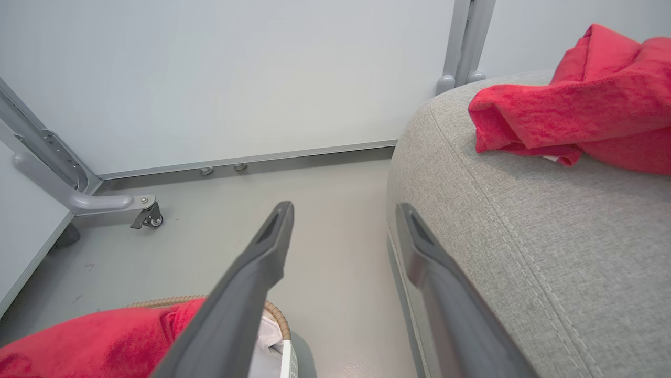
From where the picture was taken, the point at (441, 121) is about 288 mm away.
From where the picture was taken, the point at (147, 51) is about 489 mm away.
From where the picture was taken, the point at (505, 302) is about 168 mm away.
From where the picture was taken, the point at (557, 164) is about 191 mm away.
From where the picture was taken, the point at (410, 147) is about 317 mm away.
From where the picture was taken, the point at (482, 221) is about 200 mm away.
